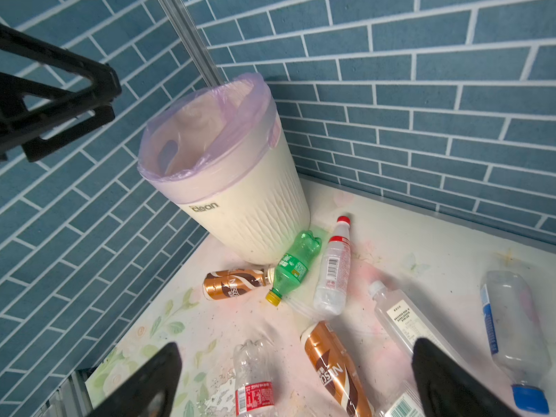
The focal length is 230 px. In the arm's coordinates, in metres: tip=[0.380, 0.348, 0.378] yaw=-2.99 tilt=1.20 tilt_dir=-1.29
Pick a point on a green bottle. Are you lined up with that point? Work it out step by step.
Green bottle: pixel (293, 265)
Spot straight below the gripper: (368, 413)
Gap right in the picture ≈ -0.097 m
Gap up in the picture ≈ 0.221 m
Picture right, in the arm's axes = (cos(yaw), sin(yaw)) = (cos(-2.99), sin(-2.99)) = (-0.989, -0.151)
Picture up, in the arm's axes = (-sin(yaw), cos(yaw)) = (0.151, -0.989)
Move = gap right × picture right + gap up × picture up = -0.097 × (-0.989, -0.151) + 0.221 × (0.151, -0.989) = (0.129, -0.204) m
New position = tip + move = (0.380, 0.348) + (0.129, -0.204) = (0.509, 0.144) m
Length of the move = √(0.129² + (-0.204)²) = 0.241 m
Lined up (within 0.02 m)? 0.241 ≥ 0.02, so no
